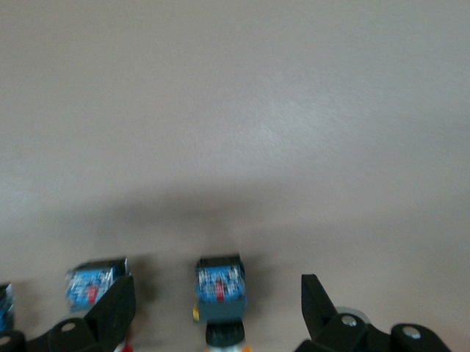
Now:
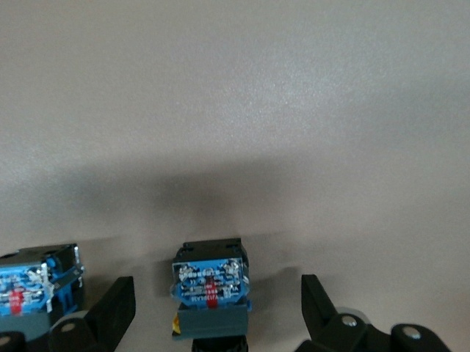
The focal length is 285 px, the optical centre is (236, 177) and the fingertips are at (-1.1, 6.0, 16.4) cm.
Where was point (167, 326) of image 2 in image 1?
[190, 315]
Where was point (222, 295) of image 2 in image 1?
[227, 294]
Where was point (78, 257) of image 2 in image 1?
[127, 267]
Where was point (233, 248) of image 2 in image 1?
[233, 259]
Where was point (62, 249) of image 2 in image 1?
[119, 260]
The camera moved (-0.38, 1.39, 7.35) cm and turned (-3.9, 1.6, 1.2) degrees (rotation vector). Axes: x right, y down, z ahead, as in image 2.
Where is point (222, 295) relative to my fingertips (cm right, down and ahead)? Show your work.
Match in image 1: (227, 294)
Lens distortion: small
With the camera's turn undone = (227, 294) rotated by (3.9, -1.6, -1.2) degrees = (222, 272)
Disparity in y = 272 - 295 = -23 px
Pixels from centre = 272 - 177 = 95 px
Depth = (focal length * move down - pixels from centre * move ahead) / disparity = (285 * 1.39 - 95 * 7.35) / (-23) = (396.15 - 698.25) / (-23) = -302.1 / (-23) = 13.1 cm
Right of the camera = (x - centre x) * depth / focal length = (222 - 236) * 13.1 / 285 = -0.6 cm
Down from the camera = (y - centre y) * depth / focal length = (295 - 177) * 13.1 / 285 = 5.4 cm
From the fingertips = (right, down, depth) - fingertips = (-0.6, 5.4, 13.1) - (-1.1, 6.0, 16.4) = (0.5, -0.6, -3.3) cm
Between the fingers? maybe
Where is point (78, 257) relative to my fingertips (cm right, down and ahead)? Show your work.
Match in image 1: (127, 267)
Lens distortion: small
With the camera's turn undone = (127, 267) rotated by (3.9, -1.6, -1.2) degrees = (122, 249)
Disparity in x = 122 - 78 = 44 px
Pixels from centre = 122 - 236 = -114 px
Depth = (focal length * move right - pixels from centre * move ahead) / disparity = (285 * (-0.38) - (-114) * 7.35) / 44 = (-108.3 - (-837.9)) / 44 = 729.6 / 44 = 16.6 cm
Right of the camera ~ -9.3 cm
Down from the camera ~ 4.8 cm
From the fingertips = (right, down, depth) - fingertips = (-9.3, 4.8, 16.6) - (-1.1, 6.0, 16.4) = (-8.2, -1.2, 0.2) cm
Between the fingers? no
